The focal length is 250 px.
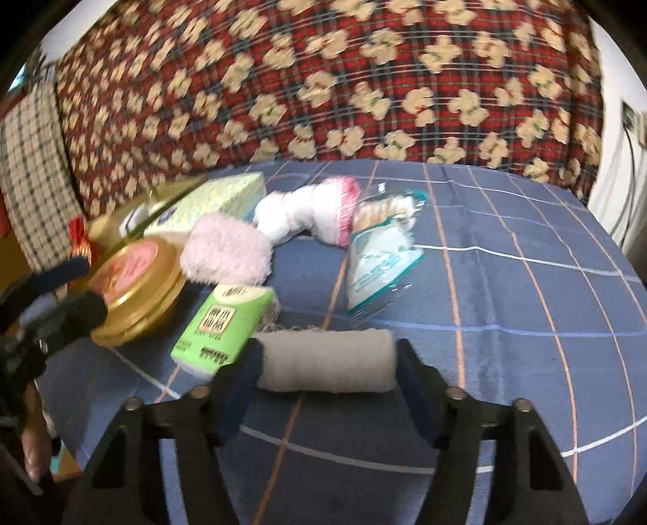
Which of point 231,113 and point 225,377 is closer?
point 225,377

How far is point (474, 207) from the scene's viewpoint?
26.9 cm

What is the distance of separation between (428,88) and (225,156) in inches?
18.01

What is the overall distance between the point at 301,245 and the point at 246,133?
0.376 m

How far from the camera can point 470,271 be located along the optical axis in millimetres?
184

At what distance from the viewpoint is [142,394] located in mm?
126

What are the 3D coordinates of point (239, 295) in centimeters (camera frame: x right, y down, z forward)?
(-5.7, 1.1, 15.5)

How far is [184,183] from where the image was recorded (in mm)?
362

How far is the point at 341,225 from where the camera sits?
203mm

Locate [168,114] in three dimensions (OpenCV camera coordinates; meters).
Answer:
(-0.383, -0.397, 0.413)

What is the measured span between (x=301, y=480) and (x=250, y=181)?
0.915ft

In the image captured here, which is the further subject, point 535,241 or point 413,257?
point 535,241

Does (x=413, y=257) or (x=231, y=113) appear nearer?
(x=413, y=257)

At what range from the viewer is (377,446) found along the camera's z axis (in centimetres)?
10.2

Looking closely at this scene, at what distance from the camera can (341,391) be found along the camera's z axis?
11.1cm

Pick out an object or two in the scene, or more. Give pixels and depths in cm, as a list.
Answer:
- grey cloth roll (325,362): 10.9 cm
- blue checked bedsheet (505,283): 16.9 cm

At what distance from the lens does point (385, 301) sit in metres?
0.173

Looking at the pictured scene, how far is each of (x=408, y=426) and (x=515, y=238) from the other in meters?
0.231
